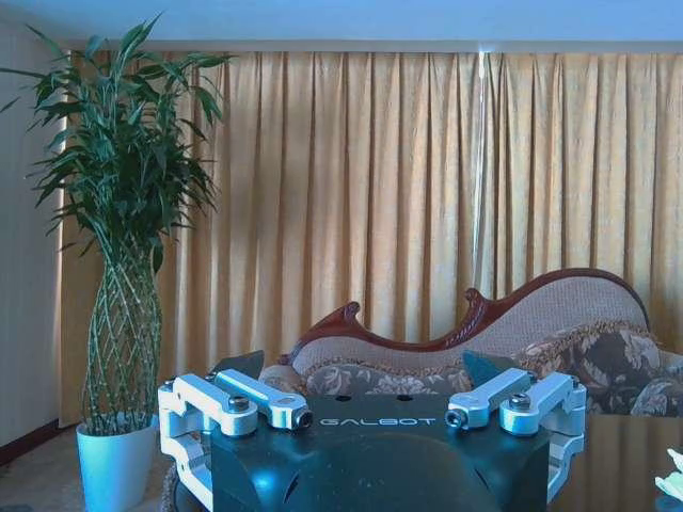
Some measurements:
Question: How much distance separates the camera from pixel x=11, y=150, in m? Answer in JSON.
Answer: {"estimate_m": 2.21}

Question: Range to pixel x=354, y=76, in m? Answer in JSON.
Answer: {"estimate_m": 2.55}

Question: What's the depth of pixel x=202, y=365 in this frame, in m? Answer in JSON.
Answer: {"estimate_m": 2.53}

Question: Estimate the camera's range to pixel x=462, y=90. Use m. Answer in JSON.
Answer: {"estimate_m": 2.51}

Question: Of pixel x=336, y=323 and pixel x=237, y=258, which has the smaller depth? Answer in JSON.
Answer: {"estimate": "pixel x=336, y=323"}

